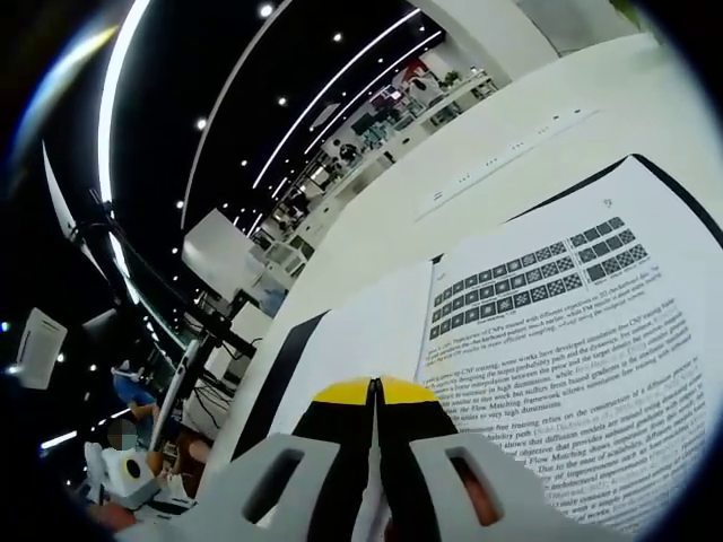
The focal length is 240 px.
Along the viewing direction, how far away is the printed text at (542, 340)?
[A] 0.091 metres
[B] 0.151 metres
A
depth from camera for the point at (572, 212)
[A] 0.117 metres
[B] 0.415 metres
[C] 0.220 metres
A
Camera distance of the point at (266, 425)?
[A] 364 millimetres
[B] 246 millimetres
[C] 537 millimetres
B
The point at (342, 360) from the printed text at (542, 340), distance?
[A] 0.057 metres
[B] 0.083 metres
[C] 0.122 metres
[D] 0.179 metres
D
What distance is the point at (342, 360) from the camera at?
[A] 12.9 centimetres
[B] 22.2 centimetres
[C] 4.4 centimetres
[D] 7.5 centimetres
B
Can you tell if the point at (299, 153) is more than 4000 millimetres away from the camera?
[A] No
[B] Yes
B
